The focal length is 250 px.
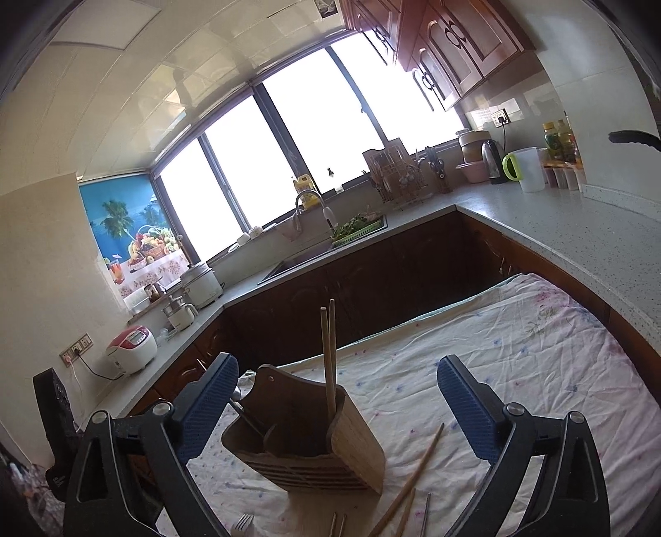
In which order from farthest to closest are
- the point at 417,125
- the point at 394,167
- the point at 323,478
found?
1. the point at 417,125
2. the point at 394,167
3. the point at 323,478

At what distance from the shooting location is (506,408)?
6.6 cm

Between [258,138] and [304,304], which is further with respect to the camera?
[258,138]

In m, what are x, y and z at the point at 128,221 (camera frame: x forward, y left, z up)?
(1.563, 1.741, 0.523)

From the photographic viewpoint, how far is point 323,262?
1261 mm

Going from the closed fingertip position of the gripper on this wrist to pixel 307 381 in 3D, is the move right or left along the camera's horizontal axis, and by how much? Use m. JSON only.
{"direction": "left", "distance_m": 0.029}

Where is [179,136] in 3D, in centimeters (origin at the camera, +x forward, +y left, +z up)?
(172.8, 144.8, 135.2)

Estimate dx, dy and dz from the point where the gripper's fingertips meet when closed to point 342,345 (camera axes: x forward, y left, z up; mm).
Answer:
(1313, -37, -322)

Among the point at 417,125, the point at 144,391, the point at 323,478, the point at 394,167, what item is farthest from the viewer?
the point at 417,125

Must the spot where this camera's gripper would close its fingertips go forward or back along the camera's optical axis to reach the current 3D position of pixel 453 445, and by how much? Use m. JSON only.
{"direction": "forward", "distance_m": 0.106}

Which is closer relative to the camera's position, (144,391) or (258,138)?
(144,391)

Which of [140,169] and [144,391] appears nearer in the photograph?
[144,391]

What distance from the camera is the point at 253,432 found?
0.260 meters

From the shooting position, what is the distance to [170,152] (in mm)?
1804

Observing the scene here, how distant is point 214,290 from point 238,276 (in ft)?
1.011

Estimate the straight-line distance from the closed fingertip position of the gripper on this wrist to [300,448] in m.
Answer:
0.171

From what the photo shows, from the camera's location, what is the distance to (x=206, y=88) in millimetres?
1341

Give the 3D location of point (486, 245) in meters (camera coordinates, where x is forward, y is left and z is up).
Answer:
(0.833, -0.564, 0.144)

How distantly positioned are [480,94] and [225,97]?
1.894 m

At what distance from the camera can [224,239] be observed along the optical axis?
2.126 meters

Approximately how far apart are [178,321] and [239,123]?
5.334 ft

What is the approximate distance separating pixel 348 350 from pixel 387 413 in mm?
192

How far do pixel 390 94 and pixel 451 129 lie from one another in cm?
51.3

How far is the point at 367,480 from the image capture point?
204 mm

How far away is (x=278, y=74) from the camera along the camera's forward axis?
149.1cm

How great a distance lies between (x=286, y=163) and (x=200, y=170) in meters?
0.849

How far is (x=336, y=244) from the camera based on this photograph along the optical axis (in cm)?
136.5
